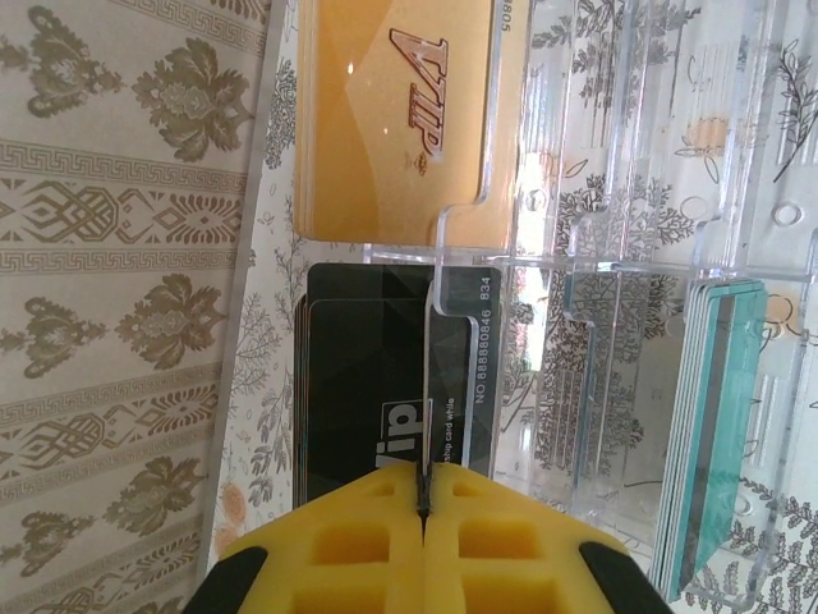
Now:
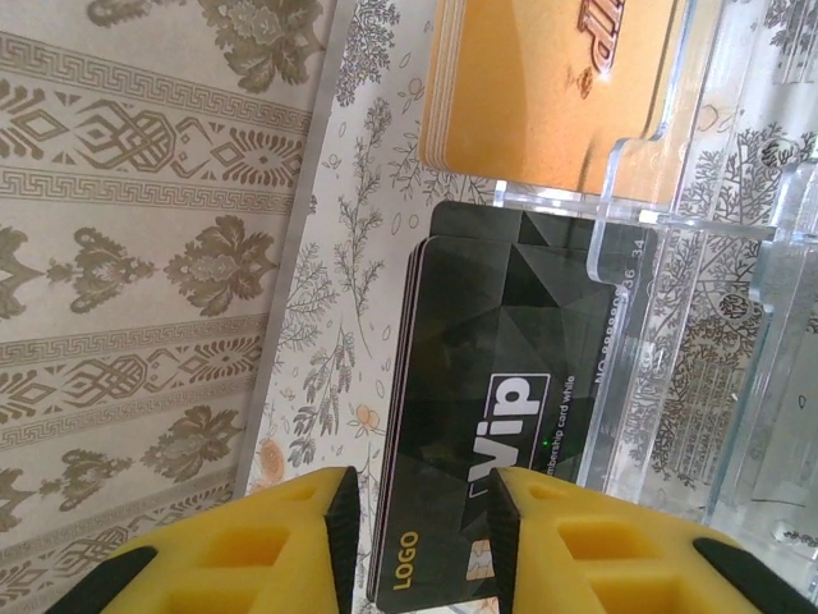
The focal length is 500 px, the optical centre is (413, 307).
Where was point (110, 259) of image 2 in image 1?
[61, 324]
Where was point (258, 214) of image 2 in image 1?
[204, 270]
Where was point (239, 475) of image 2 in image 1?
[205, 522]
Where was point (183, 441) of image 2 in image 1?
[145, 494]
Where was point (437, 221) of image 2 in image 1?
[312, 284]
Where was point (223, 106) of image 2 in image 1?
[161, 176]
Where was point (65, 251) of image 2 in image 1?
[17, 320]
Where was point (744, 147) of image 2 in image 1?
[592, 188]
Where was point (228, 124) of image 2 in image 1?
[167, 192]
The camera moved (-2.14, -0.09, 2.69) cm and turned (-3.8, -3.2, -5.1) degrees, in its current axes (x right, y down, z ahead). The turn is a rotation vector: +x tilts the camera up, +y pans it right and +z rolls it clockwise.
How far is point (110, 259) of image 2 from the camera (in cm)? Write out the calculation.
Match in image 1: (61, 324)
Lens distortion: small
Corrected for the turn = (61, 324) rotated by (3.8, 3.2, 5.1) degrees = (102, 262)
Disparity in x = 102 − 110 = -8 px, too small to triangulate
Depth ≈ 26.3 cm
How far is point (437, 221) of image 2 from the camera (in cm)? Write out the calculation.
Match in image 1: (312, 284)
Lens distortion: small
Corrected for the turn = (312, 284) rotated by (3.8, 3.2, 5.1) degrees = (344, 243)
Disparity in x = 344 − 437 = -93 px
Pixels from centre = 344 − 413 = -69 px
Depth = (focal length × move right − pixels from centre × move ahead) / disparity = (500 × (-2.14) − (-69) × 2.69) / (-93) = (-1070 − (-185.61)) / (-93) = -884.39 / (-93) = 9.5 cm
